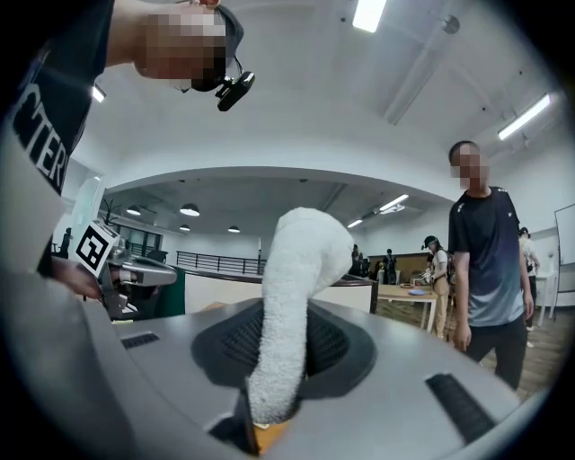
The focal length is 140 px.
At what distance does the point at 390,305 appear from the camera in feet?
9.32

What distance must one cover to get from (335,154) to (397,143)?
1258mm

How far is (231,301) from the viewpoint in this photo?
44.03 inches

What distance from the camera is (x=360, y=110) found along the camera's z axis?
1.69 m

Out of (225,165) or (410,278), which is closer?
(225,165)

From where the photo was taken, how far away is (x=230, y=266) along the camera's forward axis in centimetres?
661.8

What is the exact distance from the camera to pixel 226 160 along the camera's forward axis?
4.730ft

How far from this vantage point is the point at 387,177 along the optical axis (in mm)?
1445

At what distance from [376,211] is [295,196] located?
2.88 metres

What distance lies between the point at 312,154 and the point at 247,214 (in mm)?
5324

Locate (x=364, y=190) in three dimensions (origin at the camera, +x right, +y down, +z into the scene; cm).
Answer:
(244.0, -121.3, 392.1)

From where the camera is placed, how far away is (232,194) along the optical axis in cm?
455.5

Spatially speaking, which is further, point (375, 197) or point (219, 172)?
point (375, 197)

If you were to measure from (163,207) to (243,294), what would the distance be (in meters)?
6.18

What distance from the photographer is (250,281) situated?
3.815 ft

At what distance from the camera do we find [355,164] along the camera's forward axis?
1.48 m

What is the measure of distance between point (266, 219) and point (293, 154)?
528.9cm

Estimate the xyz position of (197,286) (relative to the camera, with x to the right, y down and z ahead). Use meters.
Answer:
(-0.888, 0.562, 1.118)

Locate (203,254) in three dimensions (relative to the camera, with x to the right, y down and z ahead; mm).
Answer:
(-4495, 1382, 6442)

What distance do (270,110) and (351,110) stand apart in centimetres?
130.9

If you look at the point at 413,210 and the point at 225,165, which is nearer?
the point at 225,165

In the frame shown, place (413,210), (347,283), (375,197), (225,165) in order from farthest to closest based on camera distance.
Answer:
(375,197), (413,210), (225,165), (347,283)

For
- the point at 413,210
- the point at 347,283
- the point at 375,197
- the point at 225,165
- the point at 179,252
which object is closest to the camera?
the point at 347,283
